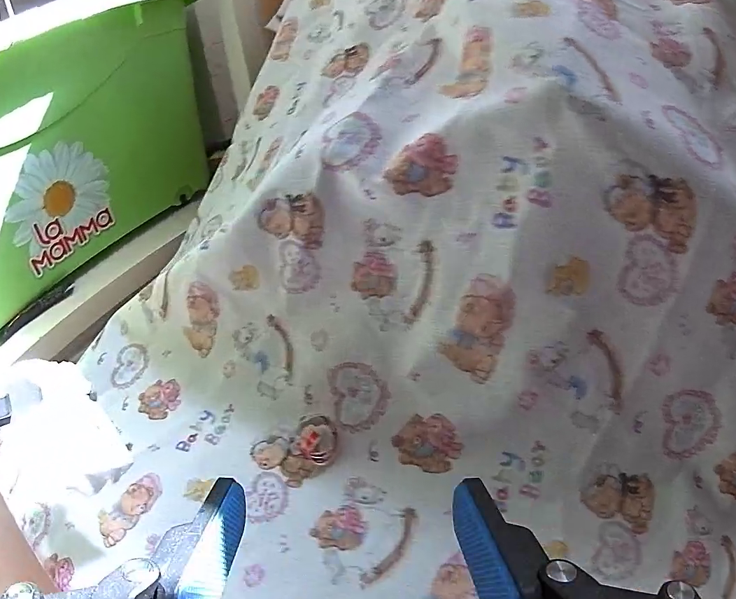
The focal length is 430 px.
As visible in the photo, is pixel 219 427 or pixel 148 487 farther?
pixel 219 427

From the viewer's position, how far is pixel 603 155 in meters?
0.14

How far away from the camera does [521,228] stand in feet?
0.54

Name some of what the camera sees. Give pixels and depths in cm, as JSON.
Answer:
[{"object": "cloth", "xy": [561, 218], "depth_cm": 15.6}, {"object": "tissue", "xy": [71, 415], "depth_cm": 15.1}]

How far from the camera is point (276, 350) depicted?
0.24 meters

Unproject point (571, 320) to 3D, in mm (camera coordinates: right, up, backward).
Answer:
(85, -6, -166)

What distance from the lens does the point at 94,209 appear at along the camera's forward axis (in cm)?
36.9

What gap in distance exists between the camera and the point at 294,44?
310 mm

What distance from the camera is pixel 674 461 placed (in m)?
0.16

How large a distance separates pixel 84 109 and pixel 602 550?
1.657ft

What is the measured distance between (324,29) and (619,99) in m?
0.24

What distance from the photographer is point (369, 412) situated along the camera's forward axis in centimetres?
21.4

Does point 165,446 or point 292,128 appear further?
point 292,128

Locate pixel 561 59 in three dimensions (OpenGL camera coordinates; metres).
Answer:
(0.079, 0.102, -0.146)

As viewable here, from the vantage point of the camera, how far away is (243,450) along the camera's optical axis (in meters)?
0.21

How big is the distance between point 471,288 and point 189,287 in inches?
6.57

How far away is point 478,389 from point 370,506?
7.3cm

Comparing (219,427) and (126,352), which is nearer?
(219,427)
